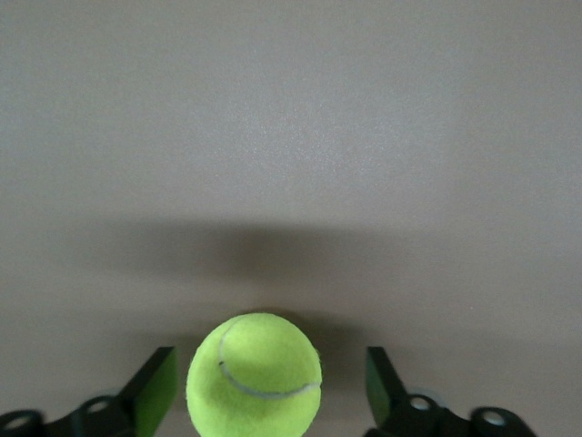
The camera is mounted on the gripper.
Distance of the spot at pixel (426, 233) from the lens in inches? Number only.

8.0

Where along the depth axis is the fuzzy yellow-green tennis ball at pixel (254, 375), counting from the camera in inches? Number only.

5.9

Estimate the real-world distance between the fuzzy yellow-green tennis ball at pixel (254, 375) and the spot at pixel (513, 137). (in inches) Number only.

7.4

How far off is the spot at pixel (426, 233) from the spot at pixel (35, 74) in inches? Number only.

9.1

